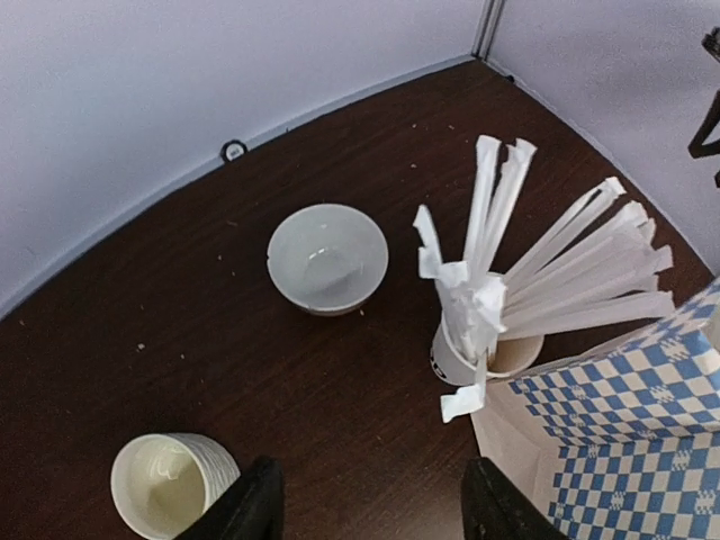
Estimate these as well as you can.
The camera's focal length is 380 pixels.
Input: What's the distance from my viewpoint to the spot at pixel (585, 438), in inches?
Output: 8.9 in.
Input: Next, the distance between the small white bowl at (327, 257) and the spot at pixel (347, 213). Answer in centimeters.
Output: 5.4 cm.
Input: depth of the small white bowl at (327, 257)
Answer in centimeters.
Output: 40.8 cm.
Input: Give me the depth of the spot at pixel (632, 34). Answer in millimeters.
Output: 420 mm.
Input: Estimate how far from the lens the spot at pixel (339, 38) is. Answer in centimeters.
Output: 47.8 cm.
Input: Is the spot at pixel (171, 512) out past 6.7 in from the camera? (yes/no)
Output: Yes.
